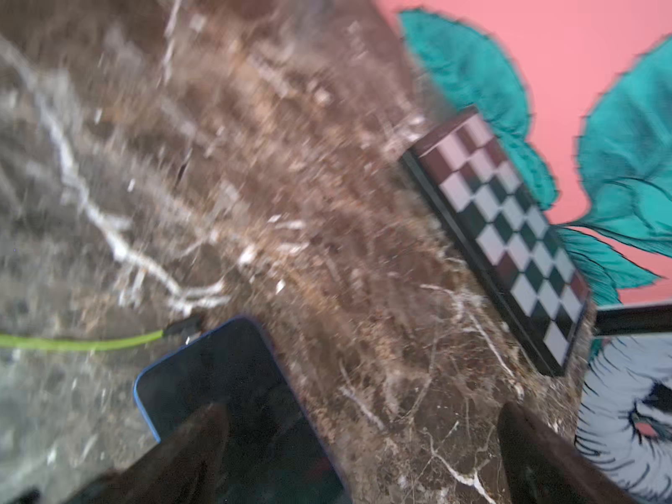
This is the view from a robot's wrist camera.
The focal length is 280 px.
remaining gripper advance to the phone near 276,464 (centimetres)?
Around 4.2cm
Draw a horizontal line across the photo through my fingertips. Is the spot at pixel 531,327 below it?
No
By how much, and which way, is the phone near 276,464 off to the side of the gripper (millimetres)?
52mm left
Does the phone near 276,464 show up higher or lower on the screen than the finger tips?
Lower
